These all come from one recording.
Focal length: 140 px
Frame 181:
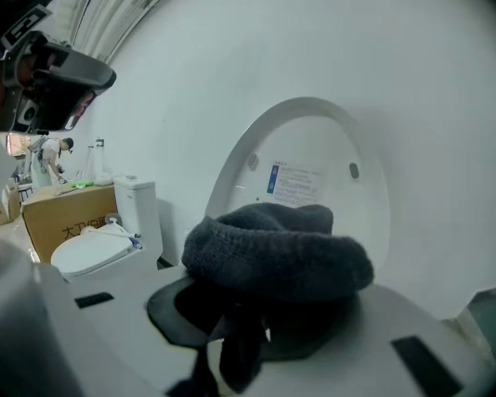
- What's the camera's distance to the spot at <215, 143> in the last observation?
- roughly 495 millimetres
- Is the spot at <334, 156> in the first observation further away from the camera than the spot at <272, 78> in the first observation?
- no
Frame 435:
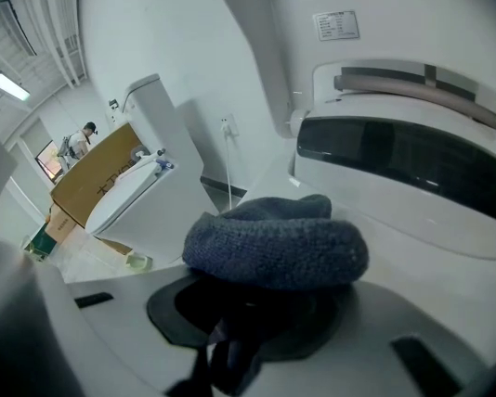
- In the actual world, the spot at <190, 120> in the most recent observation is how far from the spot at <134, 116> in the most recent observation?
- roughly 258 millimetres
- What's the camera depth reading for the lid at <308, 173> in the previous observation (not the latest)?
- roughly 318 millimetres
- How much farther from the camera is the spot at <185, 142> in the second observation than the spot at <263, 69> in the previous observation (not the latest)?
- 153 millimetres
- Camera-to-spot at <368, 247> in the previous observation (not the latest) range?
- roughly 242 millimetres
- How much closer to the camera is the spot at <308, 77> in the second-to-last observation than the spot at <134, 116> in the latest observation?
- 112 millimetres
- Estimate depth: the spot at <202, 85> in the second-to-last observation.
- roughly 482 millimetres
